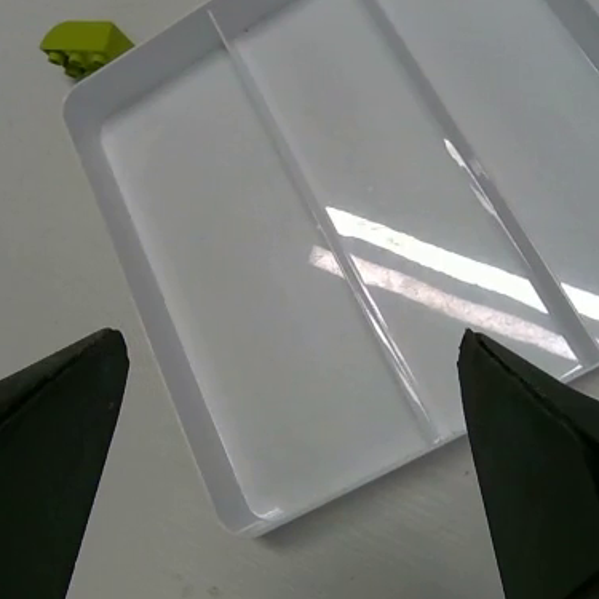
(1) Suppose the picture is rotated 270 degrees counterclockwise. Is the white tray seen at (398,144) then in the bottom or top half?
Solution: Bottom.
(2) If I slice the image with a vertical cut through the gripper, which piece, left or right, would contain the lime green lego seen at (79,45)?
Solution: Left.
